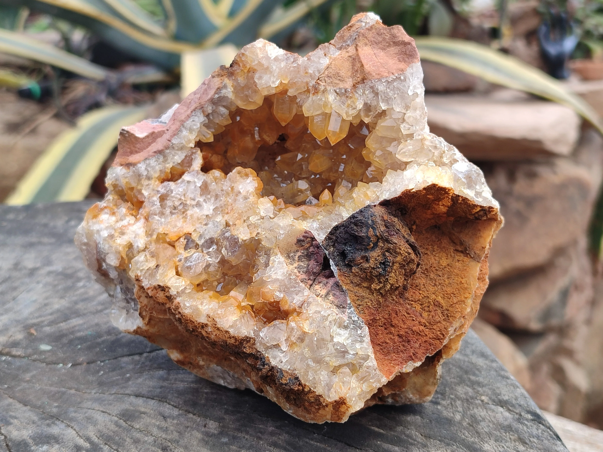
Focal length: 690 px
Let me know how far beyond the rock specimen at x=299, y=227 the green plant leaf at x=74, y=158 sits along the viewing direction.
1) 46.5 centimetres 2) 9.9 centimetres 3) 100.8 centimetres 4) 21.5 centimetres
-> 4)
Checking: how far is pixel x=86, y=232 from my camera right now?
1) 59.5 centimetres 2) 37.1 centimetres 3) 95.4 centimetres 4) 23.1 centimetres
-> 4)
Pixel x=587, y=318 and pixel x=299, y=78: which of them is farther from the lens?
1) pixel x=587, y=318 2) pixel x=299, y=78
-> 1)
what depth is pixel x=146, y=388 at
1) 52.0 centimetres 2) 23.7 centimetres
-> 2)
